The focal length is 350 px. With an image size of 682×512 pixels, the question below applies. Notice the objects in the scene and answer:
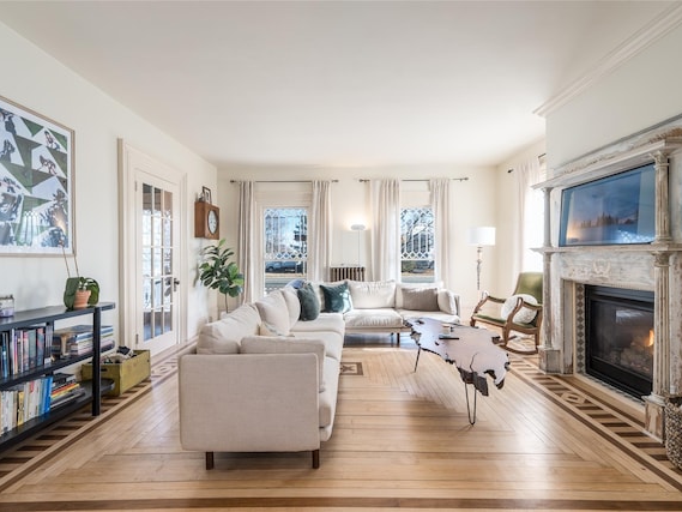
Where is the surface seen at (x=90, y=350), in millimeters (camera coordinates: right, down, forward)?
(-1942, 734, 2758)

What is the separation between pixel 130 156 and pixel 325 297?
9.66ft

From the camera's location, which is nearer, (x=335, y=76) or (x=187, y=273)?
(x=335, y=76)

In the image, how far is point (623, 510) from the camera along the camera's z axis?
1703 millimetres

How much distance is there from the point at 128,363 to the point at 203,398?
5.66 ft

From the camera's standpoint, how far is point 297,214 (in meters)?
6.59

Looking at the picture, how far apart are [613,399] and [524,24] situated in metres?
3.01

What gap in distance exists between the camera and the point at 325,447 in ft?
7.36

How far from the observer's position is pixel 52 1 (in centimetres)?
220

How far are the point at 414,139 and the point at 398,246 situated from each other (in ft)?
6.69

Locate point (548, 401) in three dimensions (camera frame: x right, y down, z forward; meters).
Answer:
(1.73, 1.21, 2.95)

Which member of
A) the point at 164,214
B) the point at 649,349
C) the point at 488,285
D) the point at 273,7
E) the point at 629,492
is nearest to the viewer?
the point at 629,492

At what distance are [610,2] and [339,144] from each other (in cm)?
335

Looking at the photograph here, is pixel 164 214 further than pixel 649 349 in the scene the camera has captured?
Yes

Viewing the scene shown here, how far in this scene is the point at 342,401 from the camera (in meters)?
2.95

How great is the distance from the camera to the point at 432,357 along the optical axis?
4.18 meters

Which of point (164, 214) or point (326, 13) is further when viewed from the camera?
point (164, 214)

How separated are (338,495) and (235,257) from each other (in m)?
5.21

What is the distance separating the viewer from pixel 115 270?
3.61 metres

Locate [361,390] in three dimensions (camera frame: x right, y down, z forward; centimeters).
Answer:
(18, 121, 319)

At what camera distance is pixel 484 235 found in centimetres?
558

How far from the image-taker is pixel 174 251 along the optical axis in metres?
4.86

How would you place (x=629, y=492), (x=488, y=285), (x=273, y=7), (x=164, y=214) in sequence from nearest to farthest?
(x=629, y=492), (x=273, y=7), (x=164, y=214), (x=488, y=285)
